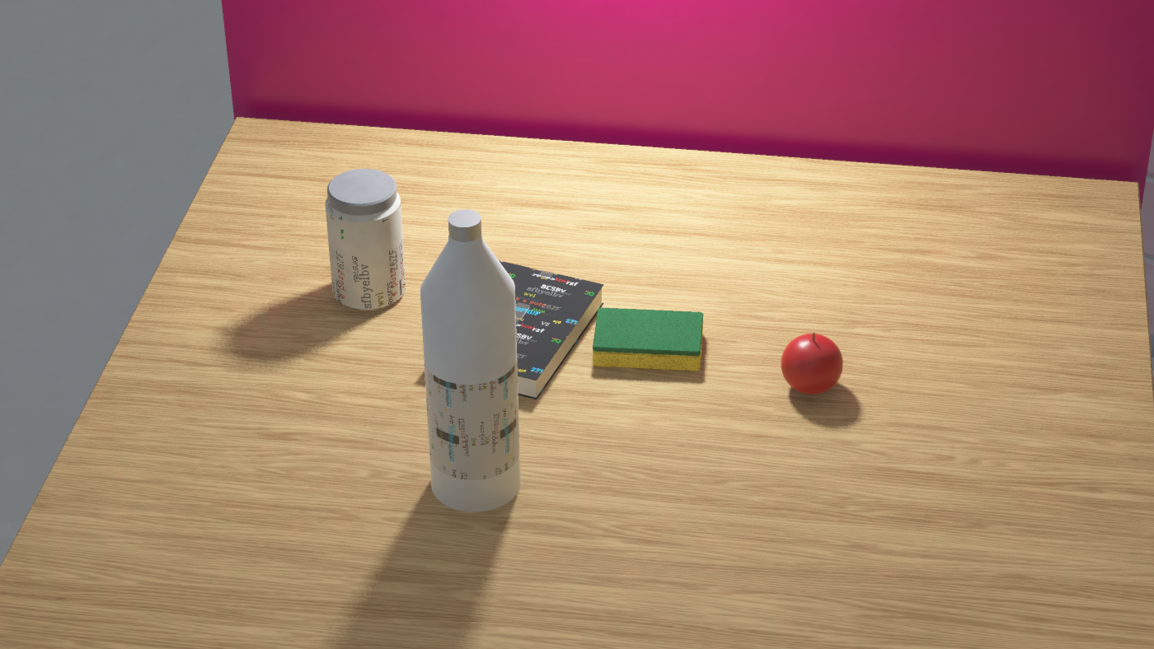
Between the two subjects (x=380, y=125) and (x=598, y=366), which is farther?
(x=380, y=125)

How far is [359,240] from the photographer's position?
250.4 centimetres

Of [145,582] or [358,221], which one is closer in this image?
[145,582]

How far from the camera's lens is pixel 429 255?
265.0 cm

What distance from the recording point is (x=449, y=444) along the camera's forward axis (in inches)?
88.47

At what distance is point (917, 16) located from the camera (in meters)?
2.71

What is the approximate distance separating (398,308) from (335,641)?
52.3cm

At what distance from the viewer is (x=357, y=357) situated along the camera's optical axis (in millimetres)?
2495

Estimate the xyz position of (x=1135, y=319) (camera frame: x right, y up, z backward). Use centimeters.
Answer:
(60.0, 0.6, -254.0)

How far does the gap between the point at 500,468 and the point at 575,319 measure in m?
0.28

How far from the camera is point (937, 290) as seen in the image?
101.85 inches

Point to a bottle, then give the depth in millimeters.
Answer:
(471, 371), 2190 millimeters

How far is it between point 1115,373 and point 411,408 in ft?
2.40

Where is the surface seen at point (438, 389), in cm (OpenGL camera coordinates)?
(-13.0, -6.1, -221.7)

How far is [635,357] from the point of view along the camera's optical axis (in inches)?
97.04

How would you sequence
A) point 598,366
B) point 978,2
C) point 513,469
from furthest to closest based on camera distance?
point 978,2
point 598,366
point 513,469

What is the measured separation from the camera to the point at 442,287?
2.16 m

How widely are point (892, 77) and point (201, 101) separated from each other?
6.733ft
